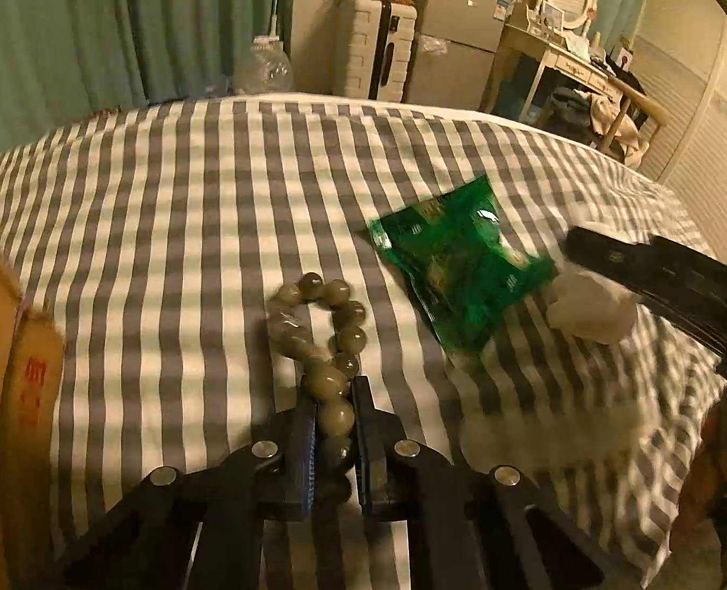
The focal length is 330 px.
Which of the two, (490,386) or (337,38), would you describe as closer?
(490,386)

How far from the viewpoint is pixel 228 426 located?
0.118m

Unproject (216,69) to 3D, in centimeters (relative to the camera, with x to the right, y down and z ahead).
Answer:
(-76.6, -124.4, 134.5)

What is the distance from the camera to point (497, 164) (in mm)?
215

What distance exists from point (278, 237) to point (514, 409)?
14.9 centimetres

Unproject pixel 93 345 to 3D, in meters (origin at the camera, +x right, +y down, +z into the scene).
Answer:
(-0.132, 0.025, 0.120)

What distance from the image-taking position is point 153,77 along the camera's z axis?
4.019ft

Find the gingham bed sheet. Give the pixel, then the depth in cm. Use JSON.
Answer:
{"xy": [158, 205], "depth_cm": 16.4}

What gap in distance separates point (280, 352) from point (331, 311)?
3.3cm

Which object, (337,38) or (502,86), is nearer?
(337,38)

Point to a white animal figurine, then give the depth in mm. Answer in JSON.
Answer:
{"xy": [591, 312], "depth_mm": 136}

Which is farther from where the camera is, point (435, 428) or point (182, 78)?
point (182, 78)

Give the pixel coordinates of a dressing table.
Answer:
(569, 61)

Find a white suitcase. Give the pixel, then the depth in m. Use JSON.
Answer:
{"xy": [377, 50], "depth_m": 1.101}

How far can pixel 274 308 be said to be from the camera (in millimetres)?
148

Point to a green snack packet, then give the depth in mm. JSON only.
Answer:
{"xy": [457, 264], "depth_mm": 154}

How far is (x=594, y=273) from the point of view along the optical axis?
0.136m

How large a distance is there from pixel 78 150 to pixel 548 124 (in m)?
1.854

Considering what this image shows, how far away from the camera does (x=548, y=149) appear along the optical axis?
0.759 ft

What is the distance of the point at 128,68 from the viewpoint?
108.4cm

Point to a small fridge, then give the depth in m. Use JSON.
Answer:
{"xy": [457, 39], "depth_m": 1.091}

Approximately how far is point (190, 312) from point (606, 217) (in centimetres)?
30.6

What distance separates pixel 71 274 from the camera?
0.436 feet
